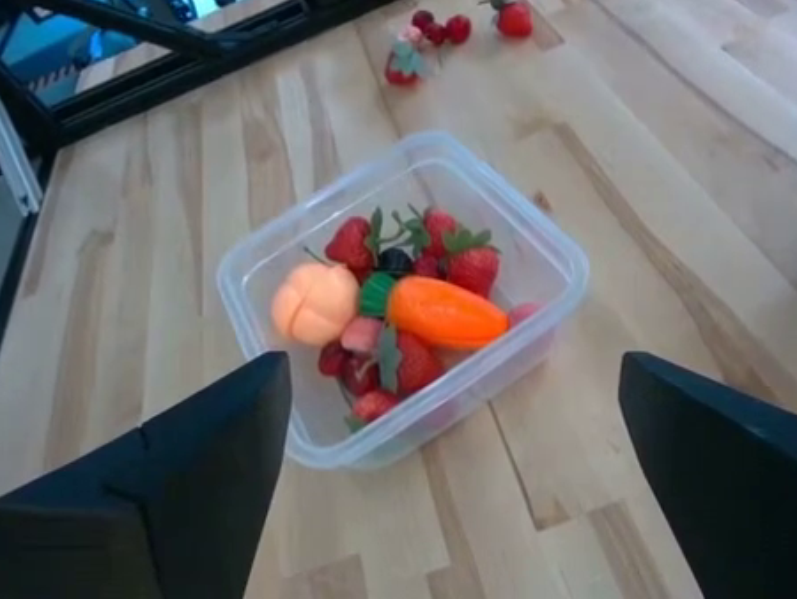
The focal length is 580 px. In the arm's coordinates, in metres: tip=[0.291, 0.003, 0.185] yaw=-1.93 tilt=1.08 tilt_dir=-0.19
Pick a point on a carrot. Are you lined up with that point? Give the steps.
Carrot: at (433, 309)
Going straight down, the gripper lands at: (579, 592)
Error right in the image: about -0.052 m
Error up in the image: about 0.138 m
Image right, in the arm's axes = (cos(yaw), sin(yaw)) = (cos(-1.93), sin(-1.93)) = (-0.352, -0.936)
Image up, in the arm's axes = (-sin(yaw), cos(yaw)) = (0.936, -0.352)
Move = error right * image right + error up * image up = -0.052 * (-0.352, -0.936) + 0.138 * (0.936, -0.352) = (0.147, 0.000) m
Target = tip + move = (0.291, 0.003) + (0.147, 0.000) = (0.438, 0.003) m
Distance to move = sqrt(0.147^2 + 0.000^2) = 0.147 m
Lined up (within 0.02 m)? 0.147 >= 0.02, so no
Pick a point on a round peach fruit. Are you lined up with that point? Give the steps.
Round peach fruit: at (316, 296)
Going straight down, the gripper lands at: (579, 592)
Error right in the image: about -0.121 m
Error up in the image: about 0.157 m
Image right, in the arm's axes = (cos(yaw), sin(yaw)) = (cos(-1.93), sin(-1.93)) = (-0.352, -0.936)
Image up, in the arm's axes = (-sin(yaw), cos(yaw)) = (0.936, -0.352)
Move = error right * image right + error up * image up = -0.121 * (-0.352, -0.936) + 0.157 * (0.936, -0.352) = (0.190, 0.058) m
Target = tip + move = (0.291, 0.003) + (0.190, 0.058) = (0.481, 0.061) m
Distance to move = sqrt(0.190^2 + 0.058^2) = 0.199 m
Lined up (within 0.02 m)? 0.199 >= 0.02, so no
